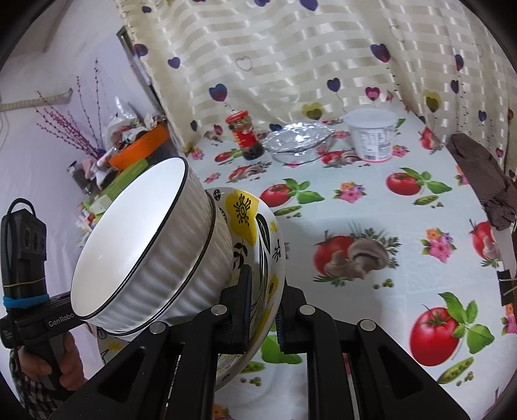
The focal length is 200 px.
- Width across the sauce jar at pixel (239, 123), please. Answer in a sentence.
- From the image, the width of the sauce jar at pixel (239, 123) is estimated at 5.5 centimetres.
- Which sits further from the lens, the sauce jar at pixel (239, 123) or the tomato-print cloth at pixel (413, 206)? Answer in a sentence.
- Looking at the tomato-print cloth at pixel (413, 206) and the sauce jar at pixel (239, 123), the one further back is the sauce jar.
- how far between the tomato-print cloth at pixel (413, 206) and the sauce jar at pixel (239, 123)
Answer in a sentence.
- As the crow flies, the tomato-print cloth at pixel (413, 206) to the sauce jar at pixel (239, 123) is 43.8 centimetres.
